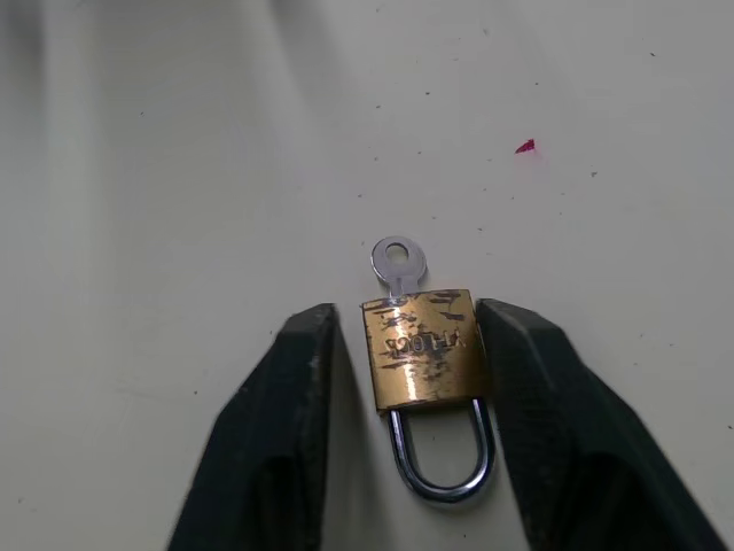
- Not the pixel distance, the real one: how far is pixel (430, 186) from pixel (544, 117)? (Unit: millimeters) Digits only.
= 42
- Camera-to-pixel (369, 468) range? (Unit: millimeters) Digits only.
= 93
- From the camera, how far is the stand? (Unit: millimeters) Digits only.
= Can't see any stand
